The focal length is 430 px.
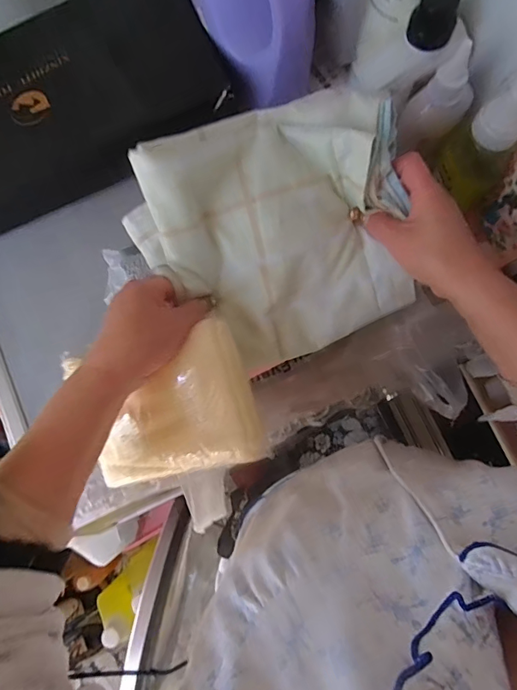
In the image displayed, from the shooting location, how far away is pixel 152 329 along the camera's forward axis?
334mm

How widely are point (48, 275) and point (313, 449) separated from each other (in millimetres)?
997

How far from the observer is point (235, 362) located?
349mm

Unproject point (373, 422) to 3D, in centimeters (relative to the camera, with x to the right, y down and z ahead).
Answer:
(36.0, 24.2, 134.7)

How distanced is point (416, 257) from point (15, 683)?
1.244 feet

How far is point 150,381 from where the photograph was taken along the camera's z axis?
348 mm

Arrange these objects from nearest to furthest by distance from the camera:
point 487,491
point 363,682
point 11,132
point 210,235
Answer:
1. point 363,682
2. point 487,491
3. point 210,235
4. point 11,132

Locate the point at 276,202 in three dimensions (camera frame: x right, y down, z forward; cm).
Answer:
(1.5, -12.2, 36.7)

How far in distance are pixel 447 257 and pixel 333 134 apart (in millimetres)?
134

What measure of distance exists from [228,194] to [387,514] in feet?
0.899

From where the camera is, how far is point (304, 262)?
15.09 inches

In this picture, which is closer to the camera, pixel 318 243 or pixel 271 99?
pixel 318 243

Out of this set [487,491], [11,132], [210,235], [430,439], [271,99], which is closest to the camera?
[487,491]

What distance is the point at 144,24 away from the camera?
0.549 meters

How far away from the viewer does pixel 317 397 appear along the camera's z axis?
48.5 cm

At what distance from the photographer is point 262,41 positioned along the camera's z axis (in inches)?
17.93

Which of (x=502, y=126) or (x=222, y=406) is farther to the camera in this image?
(x=502, y=126)

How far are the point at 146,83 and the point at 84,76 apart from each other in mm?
80

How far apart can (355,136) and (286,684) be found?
13.55 inches

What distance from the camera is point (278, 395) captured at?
1.577ft

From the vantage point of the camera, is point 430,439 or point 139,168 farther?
point 430,439

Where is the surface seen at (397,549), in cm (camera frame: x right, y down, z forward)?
(7.2, 10.7, 22.5)

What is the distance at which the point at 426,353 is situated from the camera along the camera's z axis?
17.73 inches
